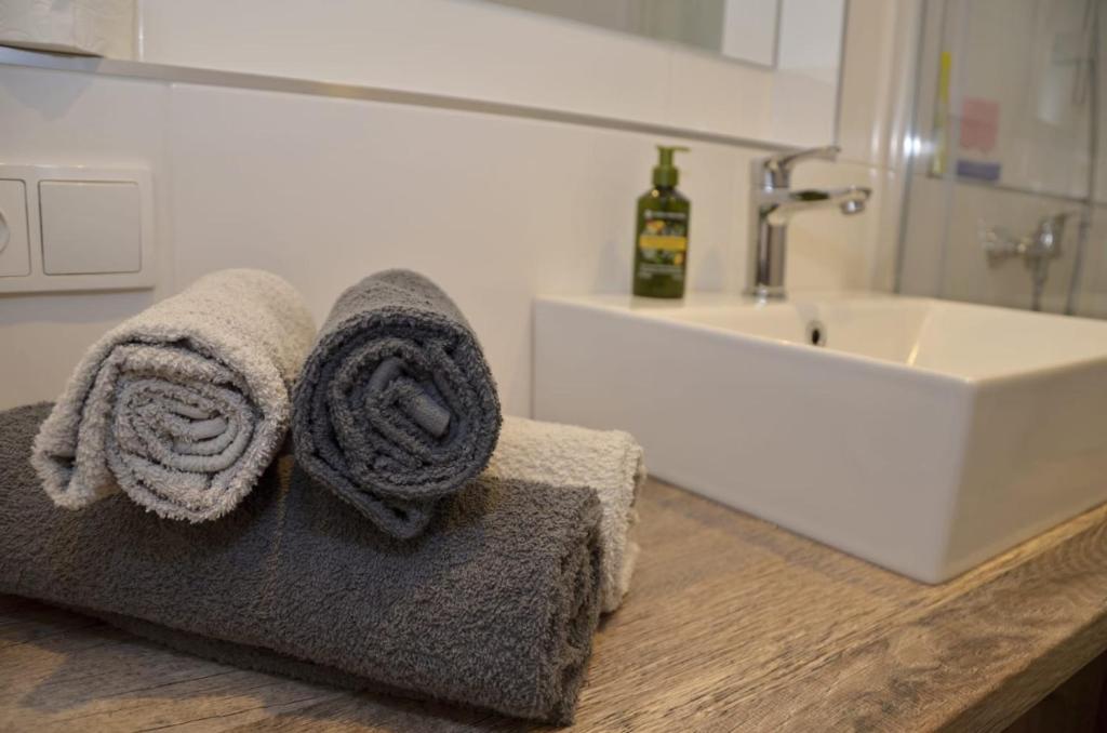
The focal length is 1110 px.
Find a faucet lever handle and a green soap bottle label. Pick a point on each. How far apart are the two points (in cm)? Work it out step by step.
Faucet lever handle: pixel (789, 162), depth ≈ 122.1 cm
Green soap bottle label: pixel (662, 247), depth ≈ 112.9 cm
Offset across the image ≈ 18.2 cm
Depth offset = 122.1 - 112.9 = 9.2 cm
Total distance = sqrt(offset across the image^2 + depth offset^2) = sqrt(18.2^2 + 9.2^2) = 20.4 cm
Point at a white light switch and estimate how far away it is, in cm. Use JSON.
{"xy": [90, 227], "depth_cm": 86.5}
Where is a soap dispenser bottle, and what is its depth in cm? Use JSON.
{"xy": [662, 232], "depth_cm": 113.1}
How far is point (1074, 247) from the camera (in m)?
1.295
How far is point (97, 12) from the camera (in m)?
0.833
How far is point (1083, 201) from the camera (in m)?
1.291
